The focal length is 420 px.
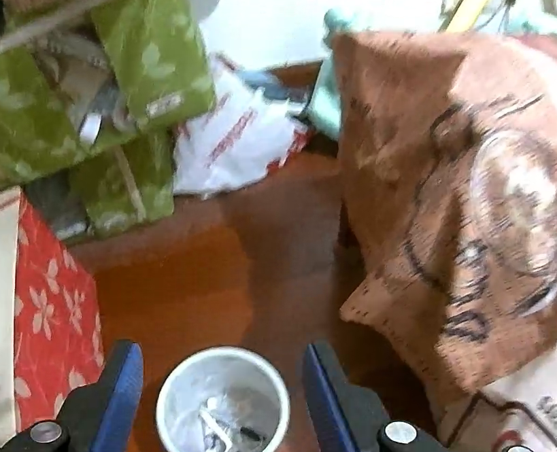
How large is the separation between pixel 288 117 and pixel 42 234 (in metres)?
0.58

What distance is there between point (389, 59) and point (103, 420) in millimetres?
487

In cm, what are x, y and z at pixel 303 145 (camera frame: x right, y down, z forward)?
(6.7, -20.5, 106.3)

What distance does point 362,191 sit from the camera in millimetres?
551

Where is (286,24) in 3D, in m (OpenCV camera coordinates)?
(0.037, -0.553, 1.061)

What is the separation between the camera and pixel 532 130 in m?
0.36

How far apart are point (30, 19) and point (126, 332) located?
620mm

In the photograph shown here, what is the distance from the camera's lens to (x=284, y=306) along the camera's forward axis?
2.694 feet

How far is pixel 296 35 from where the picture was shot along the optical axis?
109.5 centimetres

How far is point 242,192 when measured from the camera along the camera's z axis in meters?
0.99

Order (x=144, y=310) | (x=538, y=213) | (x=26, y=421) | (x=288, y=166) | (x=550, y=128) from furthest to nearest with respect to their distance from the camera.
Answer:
(x=288, y=166) → (x=144, y=310) → (x=26, y=421) → (x=550, y=128) → (x=538, y=213)

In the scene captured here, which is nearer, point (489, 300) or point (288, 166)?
point (489, 300)

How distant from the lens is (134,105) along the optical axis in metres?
0.60

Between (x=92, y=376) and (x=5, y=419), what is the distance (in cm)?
28.1

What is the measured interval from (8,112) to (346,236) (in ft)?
2.15

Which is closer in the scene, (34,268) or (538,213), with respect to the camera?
(538,213)

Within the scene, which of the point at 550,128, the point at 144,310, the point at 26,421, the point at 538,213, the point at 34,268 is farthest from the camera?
the point at 144,310

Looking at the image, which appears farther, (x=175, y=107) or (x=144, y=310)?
(x=144, y=310)

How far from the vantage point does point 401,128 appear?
1.519 feet

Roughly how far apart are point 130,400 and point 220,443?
0.64 meters

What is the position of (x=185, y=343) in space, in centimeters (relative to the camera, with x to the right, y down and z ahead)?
(-17.9, 23.0, 78.4)

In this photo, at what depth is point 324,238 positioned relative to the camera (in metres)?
0.91

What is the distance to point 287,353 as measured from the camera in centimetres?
76.3
